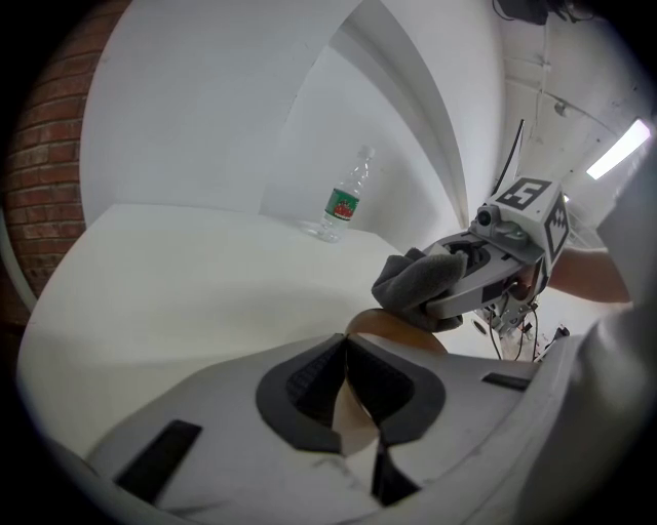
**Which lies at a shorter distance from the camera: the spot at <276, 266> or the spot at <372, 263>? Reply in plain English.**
The spot at <276, 266> is closer.

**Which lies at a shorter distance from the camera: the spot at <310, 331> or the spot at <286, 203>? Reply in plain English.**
The spot at <310, 331> is closer.

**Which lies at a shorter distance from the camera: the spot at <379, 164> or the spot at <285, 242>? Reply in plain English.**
The spot at <285, 242> is closer.

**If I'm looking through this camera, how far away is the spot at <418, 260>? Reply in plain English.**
Close to 11.3 centimetres.

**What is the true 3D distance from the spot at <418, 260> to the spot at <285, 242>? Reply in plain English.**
23.1 centimetres

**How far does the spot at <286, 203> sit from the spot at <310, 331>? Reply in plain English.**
Best guess: 50.1 centimetres.

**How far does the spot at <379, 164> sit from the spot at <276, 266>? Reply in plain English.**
Somewhere around 72.1 centimetres.

